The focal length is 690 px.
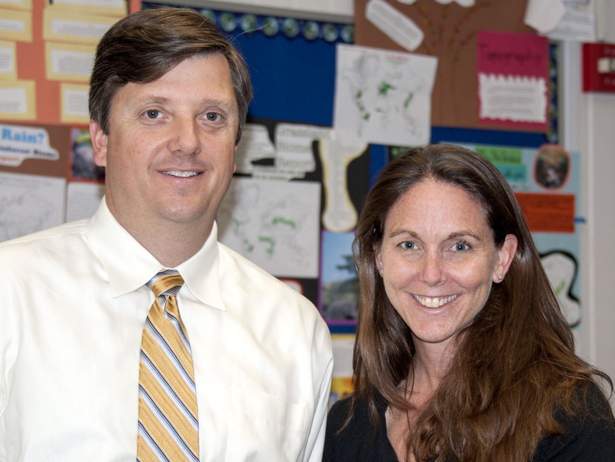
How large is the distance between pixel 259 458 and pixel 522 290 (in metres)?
0.73

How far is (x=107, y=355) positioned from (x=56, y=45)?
4.34 feet

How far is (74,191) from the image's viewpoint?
7.61ft

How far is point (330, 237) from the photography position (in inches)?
104

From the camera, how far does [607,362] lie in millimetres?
2926

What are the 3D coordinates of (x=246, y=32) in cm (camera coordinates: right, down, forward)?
(-22, -71, 250)

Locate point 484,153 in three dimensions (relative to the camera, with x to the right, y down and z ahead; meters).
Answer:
(0.73, -0.32, 2.86)

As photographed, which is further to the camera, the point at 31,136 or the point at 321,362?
the point at 31,136

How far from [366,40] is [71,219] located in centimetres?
128

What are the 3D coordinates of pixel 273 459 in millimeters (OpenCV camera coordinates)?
(-74, 495, 1501)

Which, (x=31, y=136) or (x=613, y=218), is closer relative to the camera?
(x=31, y=136)

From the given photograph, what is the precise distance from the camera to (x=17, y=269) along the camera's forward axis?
1.38m

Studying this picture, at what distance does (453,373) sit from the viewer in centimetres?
163

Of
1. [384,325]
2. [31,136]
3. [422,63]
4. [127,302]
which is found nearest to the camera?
[127,302]

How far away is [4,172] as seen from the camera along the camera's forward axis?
2.24 m

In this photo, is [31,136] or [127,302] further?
[31,136]

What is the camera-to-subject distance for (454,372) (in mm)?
1631

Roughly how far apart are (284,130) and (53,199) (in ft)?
2.80

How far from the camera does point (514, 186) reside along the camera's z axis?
9.48ft

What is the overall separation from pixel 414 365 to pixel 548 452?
448 millimetres

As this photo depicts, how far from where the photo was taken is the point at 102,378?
1372mm

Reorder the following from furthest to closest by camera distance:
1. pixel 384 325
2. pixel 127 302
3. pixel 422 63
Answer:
pixel 422 63, pixel 384 325, pixel 127 302

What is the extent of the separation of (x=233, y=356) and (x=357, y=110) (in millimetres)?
1399
